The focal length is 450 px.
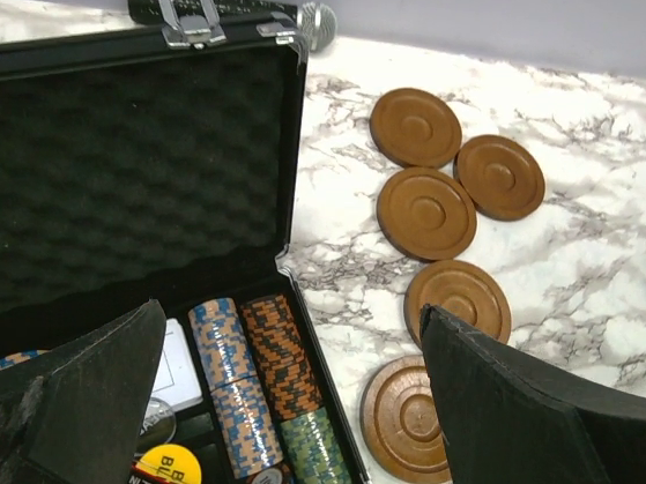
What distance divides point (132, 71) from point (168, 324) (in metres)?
0.211

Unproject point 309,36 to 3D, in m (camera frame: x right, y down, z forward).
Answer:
(-0.016, -0.235, 0.523)

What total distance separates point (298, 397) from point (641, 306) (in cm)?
40.9

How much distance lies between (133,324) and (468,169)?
1.527 feet

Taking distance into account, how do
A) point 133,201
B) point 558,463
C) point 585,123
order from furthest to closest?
point 585,123, point 133,201, point 558,463

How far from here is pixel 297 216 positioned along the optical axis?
0.463m

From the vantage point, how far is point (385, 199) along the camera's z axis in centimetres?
48.0

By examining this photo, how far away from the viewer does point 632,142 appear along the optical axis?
23.97 inches

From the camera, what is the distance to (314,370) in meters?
0.374

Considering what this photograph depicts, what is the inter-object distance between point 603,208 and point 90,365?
1.978 feet

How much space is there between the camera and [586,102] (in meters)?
0.621

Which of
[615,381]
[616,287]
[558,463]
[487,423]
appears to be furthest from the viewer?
[616,287]

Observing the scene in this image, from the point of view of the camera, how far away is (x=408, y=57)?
58.6 cm

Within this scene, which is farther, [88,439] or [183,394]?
[183,394]

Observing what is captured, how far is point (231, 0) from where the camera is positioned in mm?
513

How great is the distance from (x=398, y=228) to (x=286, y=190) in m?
0.171

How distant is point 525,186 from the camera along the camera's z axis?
1.729 feet

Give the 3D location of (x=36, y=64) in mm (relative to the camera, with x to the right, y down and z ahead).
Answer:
(-126, -78, 197)

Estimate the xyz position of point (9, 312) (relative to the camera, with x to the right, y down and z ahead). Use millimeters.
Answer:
(-235, 53, 328)

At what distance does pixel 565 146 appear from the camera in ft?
1.904

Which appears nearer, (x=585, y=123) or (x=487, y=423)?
(x=487, y=423)

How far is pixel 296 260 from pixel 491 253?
0.703 feet
